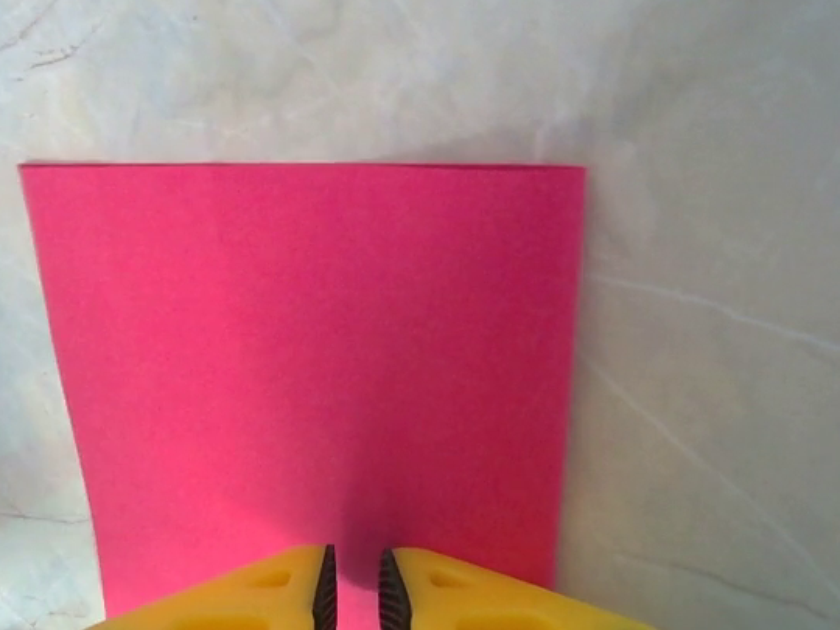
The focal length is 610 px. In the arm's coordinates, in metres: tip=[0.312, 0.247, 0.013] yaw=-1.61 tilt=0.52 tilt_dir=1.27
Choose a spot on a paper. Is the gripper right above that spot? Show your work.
Paper: at (308, 352)
Where the gripper would land: (364, 573)
Error right in the image ≈ -0.007 m
Error up in the image ≈ 0.035 m
Image right, in the arm's axes = (cos(yaw), sin(yaw)) = (cos(-1.61), sin(-1.61)) = (-0.039, -0.999)
Image up, in the arm's axes = (-sin(yaw), cos(yaw)) = (0.999, -0.039)
Move = error right · image right + error up · image up = -0.007 · (-0.039, -0.999) + 0.035 · (0.999, -0.039) = (0.035, 0.006) m
Goal = tip + move = (0.312, 0.247) + (0.035, 0.006) = (0.347, 0.253) m
Length of the move = √(0.035² + 0.006²) = 0.036 m
Lined up (within 0.02 m)? 0.036 ≥ 0.02, so no
